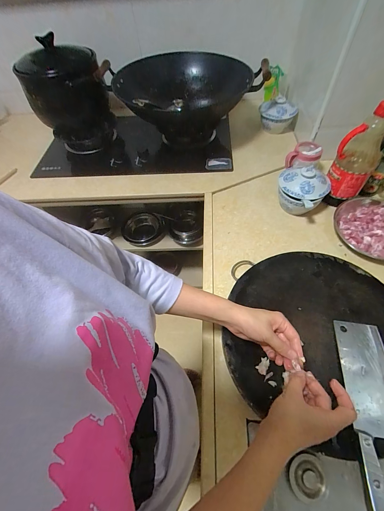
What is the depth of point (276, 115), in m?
0.835
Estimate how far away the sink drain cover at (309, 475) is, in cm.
52.5
